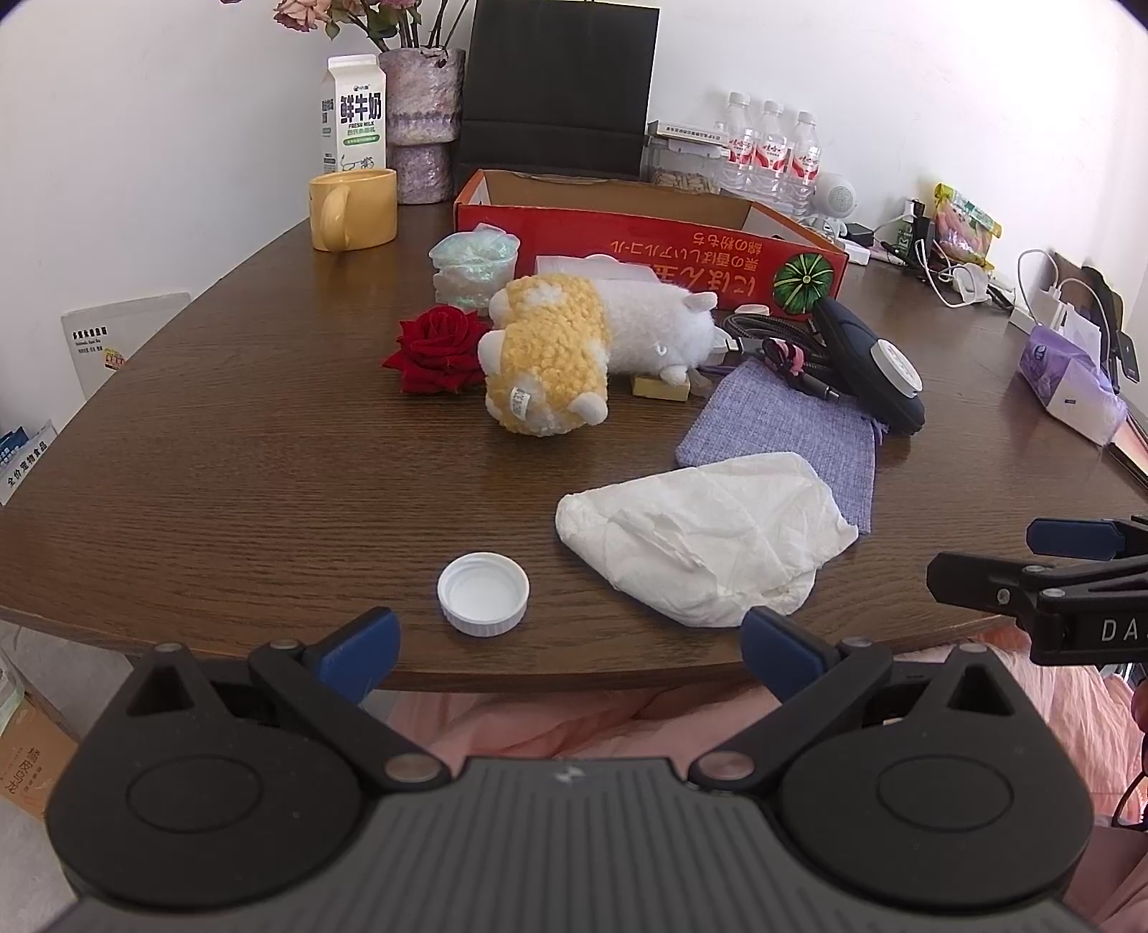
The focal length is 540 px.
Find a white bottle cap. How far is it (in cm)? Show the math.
Pixel: (484, 591)
Opposite edges: (438, 594), (528, 594)
Size in the image = 528 - 438 = 90 px
Physical size ~ 2.9 cm
Distance from the camera = focal length * physical size / size in the image = 540 * 2.9 / 90 = 17.4 cm
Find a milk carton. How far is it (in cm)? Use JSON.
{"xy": [352, 82], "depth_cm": 50.4}
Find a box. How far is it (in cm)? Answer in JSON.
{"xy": [723, 244], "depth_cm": 37.8}
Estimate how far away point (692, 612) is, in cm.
17.2
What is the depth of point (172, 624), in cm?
14.9
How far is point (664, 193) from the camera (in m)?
0.55
